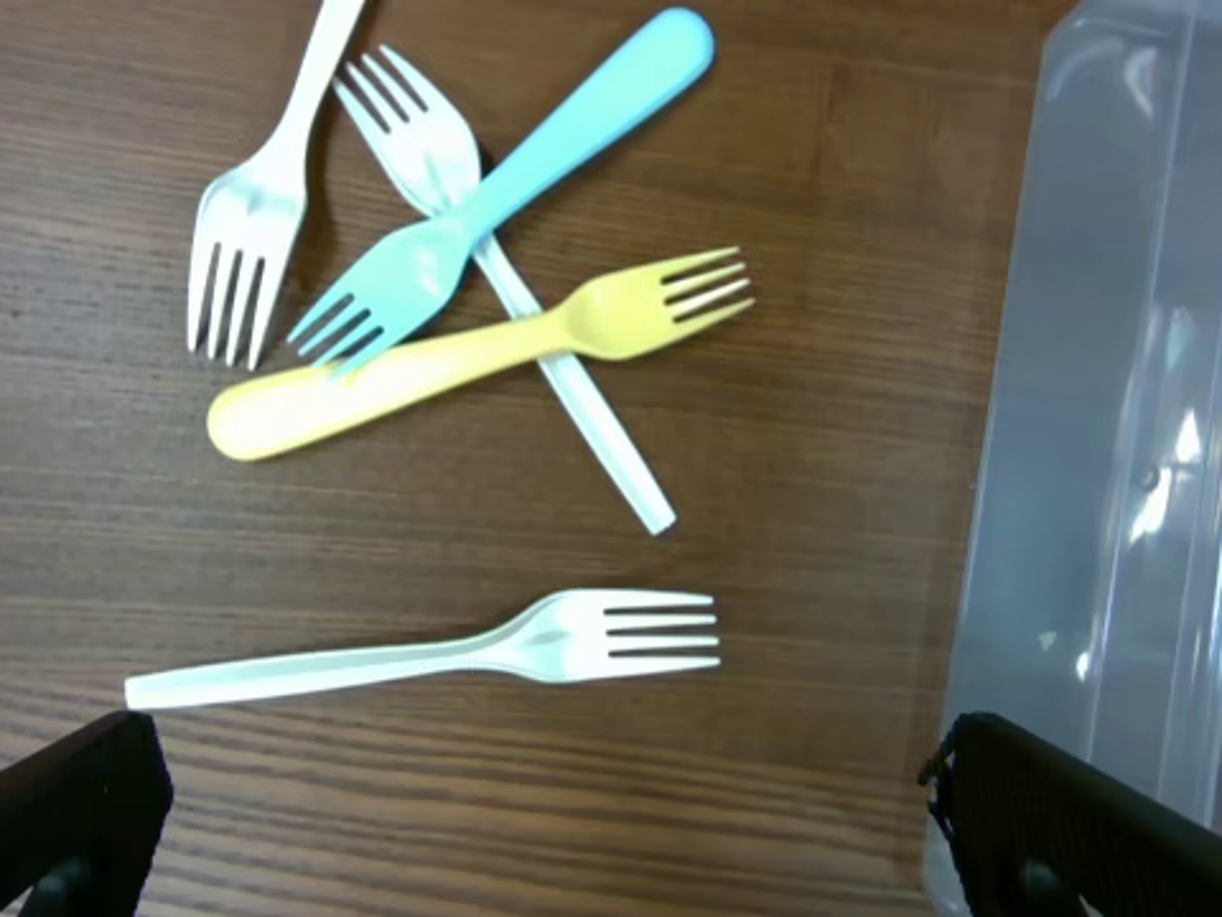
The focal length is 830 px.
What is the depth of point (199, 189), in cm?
23.9
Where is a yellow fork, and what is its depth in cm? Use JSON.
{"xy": [619, 319], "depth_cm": 24.1}
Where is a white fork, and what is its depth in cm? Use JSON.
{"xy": [568, 638], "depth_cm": 24.1}
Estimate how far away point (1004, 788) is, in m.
0.083
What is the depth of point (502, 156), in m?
0.248
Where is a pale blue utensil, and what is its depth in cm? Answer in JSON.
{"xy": [393, 291], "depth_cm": 23.1}
